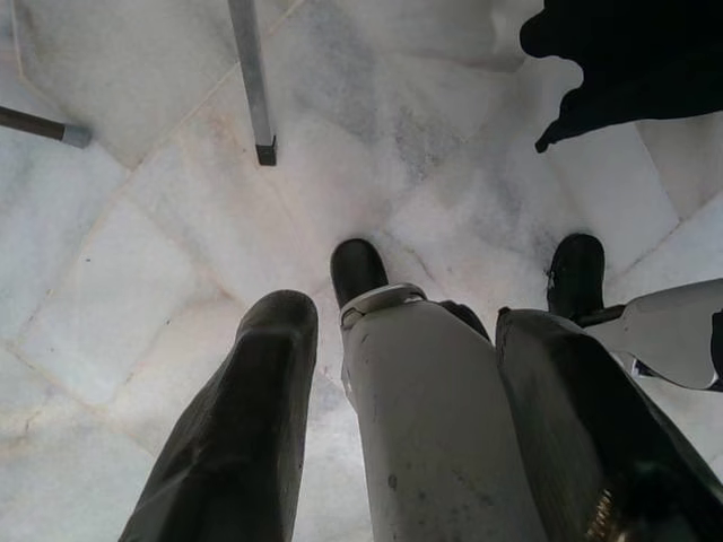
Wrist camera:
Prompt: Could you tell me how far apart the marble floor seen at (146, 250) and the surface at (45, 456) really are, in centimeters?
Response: Around 33.2 centimeters, point to point.

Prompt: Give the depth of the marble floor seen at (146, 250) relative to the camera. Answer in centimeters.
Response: Approximately 61.4 centimeters.

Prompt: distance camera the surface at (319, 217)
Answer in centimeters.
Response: 62.1 centimeters.

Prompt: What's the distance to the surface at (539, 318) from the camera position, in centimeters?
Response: The depth is 9.0 centimeters.

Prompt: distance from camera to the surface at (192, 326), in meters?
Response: 0.631 meters.

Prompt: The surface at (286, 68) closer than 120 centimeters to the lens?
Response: yes

